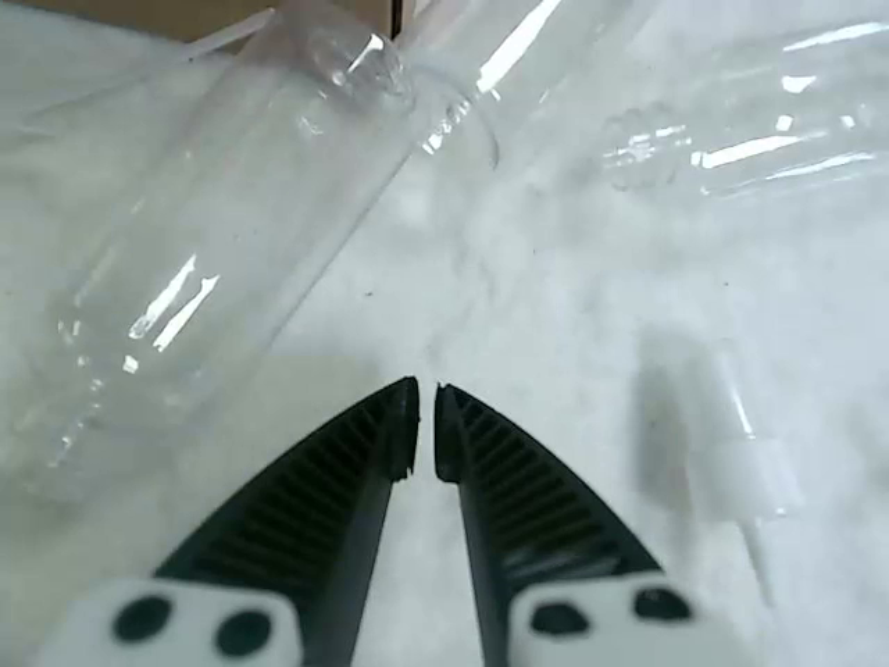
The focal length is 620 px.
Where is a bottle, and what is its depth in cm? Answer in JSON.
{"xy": [779, 114], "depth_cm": 19.4}
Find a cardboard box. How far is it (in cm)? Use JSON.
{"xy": [177, 20], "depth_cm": 17.2}
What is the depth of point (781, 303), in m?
0.186
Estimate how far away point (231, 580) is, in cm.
8.5
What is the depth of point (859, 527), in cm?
17.4
